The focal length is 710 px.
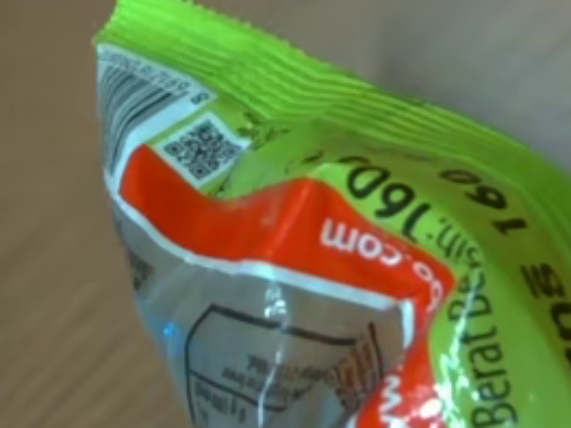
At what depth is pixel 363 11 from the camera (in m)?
0.232

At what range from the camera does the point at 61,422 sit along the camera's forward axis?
11.35 inches

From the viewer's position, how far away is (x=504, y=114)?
211mm

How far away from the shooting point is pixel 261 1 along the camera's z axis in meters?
0.249

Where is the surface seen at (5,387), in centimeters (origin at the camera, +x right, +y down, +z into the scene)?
(-12.3, 7.6, 30.3)

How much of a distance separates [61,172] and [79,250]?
0.108ft

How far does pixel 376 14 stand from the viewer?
0.754 feet

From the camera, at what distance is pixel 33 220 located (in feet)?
0.969

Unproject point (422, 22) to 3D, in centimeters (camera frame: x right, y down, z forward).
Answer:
(4.3, -5.9, 22.3)

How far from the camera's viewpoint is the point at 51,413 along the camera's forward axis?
0.291 m

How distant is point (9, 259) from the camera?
302 millimetres

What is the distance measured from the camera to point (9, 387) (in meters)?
0.302

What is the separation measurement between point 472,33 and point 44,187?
7.08 inches

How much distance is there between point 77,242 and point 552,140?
0.601 feet

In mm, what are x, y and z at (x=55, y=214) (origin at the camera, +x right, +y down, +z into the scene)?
(-95, 0, 291)

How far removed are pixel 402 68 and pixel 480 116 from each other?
0.097 ft

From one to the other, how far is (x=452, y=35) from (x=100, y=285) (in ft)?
0.530
